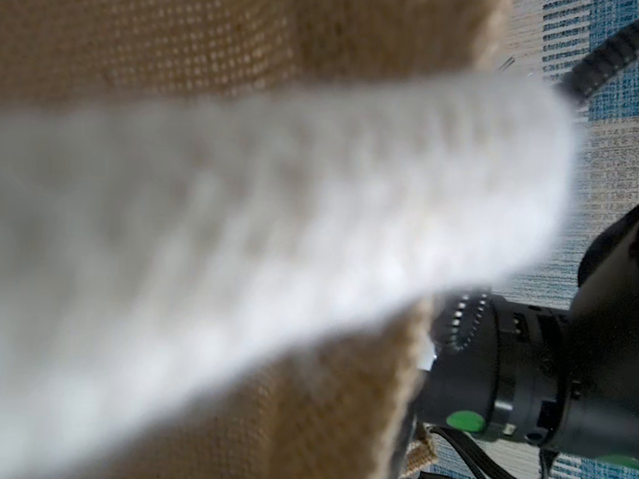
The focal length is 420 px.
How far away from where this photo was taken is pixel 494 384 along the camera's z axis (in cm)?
17.9

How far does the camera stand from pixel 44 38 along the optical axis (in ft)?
0.30

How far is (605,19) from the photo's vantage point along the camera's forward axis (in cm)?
70.1

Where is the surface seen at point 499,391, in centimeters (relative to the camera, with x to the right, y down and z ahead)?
(7.2, 5.8, 17.8)

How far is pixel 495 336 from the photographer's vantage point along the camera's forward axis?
184mm

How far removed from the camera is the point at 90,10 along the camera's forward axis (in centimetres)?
8.9

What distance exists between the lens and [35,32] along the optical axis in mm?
92

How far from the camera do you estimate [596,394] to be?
0.17 m

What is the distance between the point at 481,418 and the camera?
183 mm

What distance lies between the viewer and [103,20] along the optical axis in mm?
89
